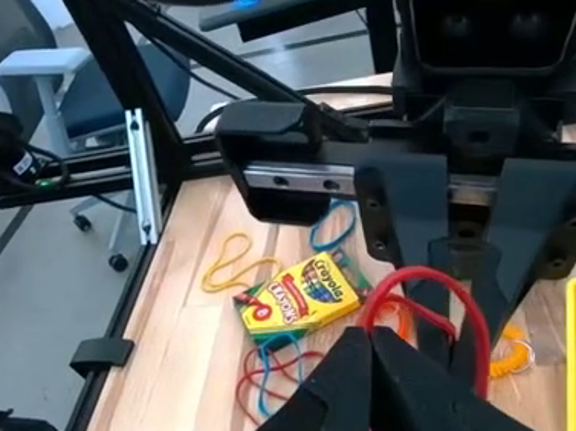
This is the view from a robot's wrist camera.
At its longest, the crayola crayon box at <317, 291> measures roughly 11.3 centimetres.
